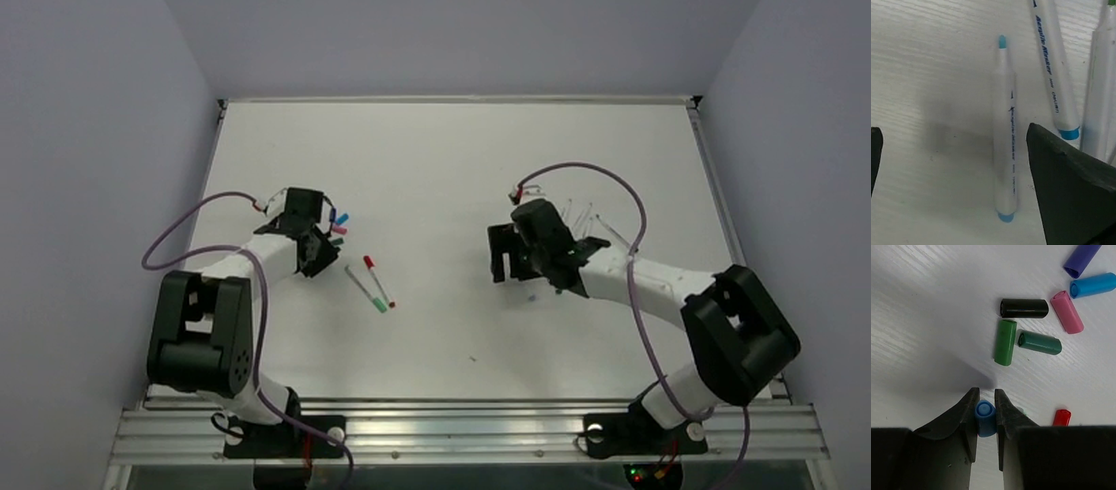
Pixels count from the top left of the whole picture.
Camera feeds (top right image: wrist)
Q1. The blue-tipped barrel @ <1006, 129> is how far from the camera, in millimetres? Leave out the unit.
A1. 180

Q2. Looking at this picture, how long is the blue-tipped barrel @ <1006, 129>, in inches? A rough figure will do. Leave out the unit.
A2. 5

